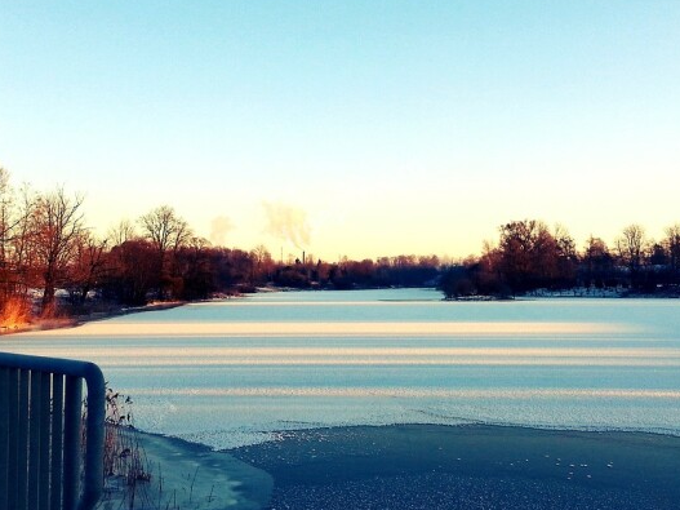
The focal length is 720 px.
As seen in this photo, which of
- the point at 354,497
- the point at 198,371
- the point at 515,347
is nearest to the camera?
the point at 354,497

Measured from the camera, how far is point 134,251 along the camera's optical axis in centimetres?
5844

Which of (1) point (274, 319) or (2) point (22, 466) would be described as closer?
(2) point (22, 466)

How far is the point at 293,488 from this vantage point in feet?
22.3

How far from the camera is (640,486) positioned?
6.50m

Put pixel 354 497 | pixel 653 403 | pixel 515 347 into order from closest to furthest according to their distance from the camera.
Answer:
pixel 354 497
pixel 653 403
pixel 515 347

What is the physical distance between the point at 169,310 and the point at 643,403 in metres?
43.9

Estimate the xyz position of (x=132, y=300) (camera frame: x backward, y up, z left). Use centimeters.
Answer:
(-5840, -358, 1634)

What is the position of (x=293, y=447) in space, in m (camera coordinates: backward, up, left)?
(-8.50, -2.24, 0.53)

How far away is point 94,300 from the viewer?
5356 cm

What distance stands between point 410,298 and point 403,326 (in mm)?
39512

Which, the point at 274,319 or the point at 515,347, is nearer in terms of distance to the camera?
the point at 515,347

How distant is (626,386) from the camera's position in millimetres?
12287

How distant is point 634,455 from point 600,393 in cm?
411

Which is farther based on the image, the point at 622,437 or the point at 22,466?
the point at 622,437

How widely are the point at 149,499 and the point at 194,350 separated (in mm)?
13365

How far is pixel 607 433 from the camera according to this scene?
28.8ft

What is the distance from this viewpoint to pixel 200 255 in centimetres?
7247

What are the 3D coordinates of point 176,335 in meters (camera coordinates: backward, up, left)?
(-25.94, -2.82, 5.74)

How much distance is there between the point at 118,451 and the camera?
8155 millimetres

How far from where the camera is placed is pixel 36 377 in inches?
125

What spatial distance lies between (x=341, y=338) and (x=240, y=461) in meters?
15.2

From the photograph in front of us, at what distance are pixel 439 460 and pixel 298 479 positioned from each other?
5.09 ft
